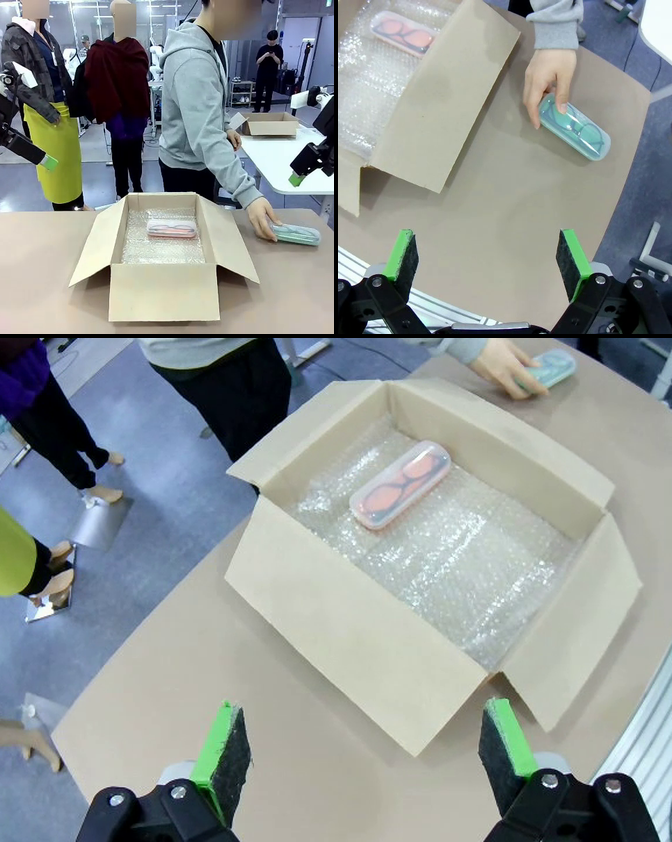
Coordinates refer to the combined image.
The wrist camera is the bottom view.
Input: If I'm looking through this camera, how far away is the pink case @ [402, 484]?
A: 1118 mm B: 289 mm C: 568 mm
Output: C
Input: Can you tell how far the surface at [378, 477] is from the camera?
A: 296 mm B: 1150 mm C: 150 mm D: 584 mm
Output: D
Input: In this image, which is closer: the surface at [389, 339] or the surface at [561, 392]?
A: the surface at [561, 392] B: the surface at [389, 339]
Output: A
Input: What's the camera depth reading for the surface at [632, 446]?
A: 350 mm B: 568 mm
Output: B
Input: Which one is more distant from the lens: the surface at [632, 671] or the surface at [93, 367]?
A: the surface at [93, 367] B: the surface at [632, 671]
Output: A
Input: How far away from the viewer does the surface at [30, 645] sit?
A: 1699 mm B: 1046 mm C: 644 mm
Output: A
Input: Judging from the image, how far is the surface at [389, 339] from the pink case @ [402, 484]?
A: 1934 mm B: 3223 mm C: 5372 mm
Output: A
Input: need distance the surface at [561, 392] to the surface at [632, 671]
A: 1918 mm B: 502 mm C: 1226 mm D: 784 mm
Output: B
